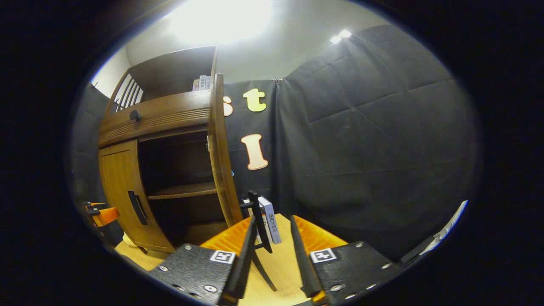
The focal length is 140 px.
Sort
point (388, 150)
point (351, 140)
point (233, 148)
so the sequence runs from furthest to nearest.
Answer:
1. point (233, 148)
2. point (351, 140)
3. point (388, 150)

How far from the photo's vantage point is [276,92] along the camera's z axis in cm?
123.8

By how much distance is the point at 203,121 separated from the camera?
0.38 meters

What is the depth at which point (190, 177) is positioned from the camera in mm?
634

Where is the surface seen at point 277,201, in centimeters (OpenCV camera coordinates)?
(4.5, 47.1, 118.2)

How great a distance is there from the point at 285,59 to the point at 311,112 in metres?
1.04

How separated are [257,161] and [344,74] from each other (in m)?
0.99

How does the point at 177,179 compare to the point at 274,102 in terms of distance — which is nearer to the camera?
the point at 177,179

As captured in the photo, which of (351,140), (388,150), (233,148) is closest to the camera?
(388,150)

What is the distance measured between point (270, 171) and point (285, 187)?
0.669ft

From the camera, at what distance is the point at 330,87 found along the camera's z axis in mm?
666

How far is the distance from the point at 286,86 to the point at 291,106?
27.9 cm

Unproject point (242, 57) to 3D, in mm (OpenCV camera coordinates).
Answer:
(-347, -1301, 1149)

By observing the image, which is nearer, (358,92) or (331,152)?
(358,92)

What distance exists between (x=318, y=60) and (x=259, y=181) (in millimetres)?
1203

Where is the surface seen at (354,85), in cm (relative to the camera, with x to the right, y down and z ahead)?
(42.9, -42.1, 52.8)

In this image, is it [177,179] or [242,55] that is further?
[242,55]

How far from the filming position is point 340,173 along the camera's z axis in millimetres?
660

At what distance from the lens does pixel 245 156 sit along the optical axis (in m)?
1.14

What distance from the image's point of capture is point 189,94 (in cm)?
37.5

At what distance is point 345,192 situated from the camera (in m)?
0.63

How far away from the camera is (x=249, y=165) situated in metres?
1.13

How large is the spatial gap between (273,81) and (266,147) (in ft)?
2.68
